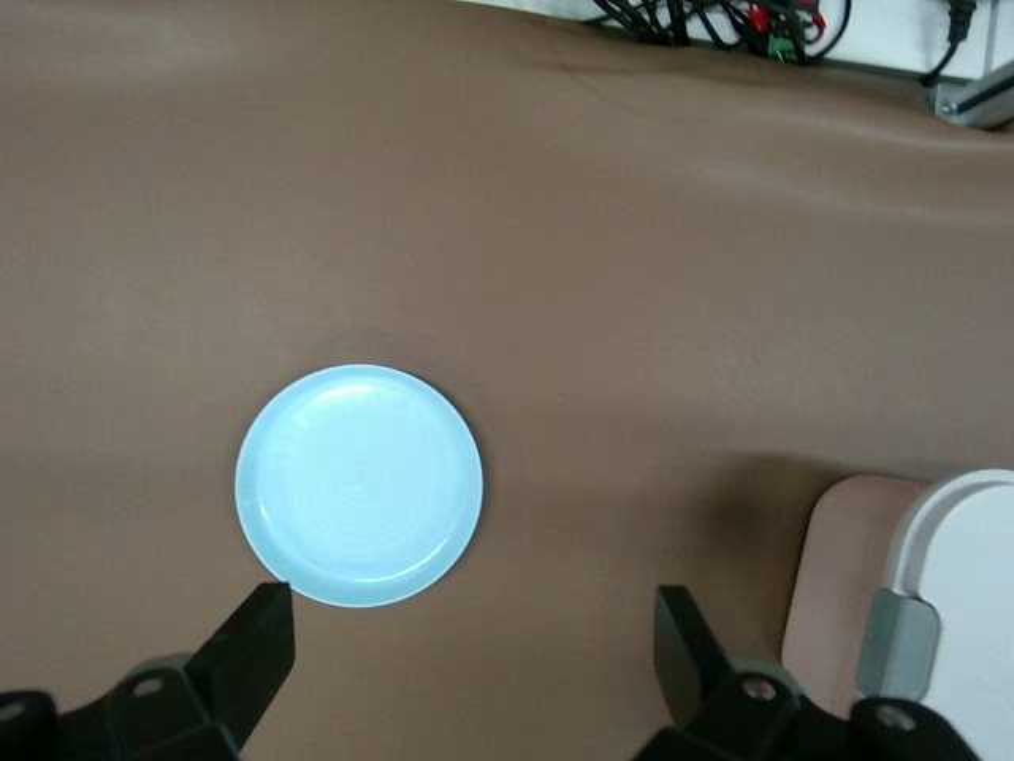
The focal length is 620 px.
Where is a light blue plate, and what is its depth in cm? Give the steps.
Pixel: (360, 468)
Opposite edges: (236, 485), (482, 485)
Apparent size = 482 − 236 = 246 px
Physical size ≈ 18.5 cm
Distance = focal length × physical size / apparent size = 620 × 18.5 / 246 = 46.6 cm
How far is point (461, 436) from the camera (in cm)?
47.8
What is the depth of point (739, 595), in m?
0.511
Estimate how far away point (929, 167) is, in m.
0.518
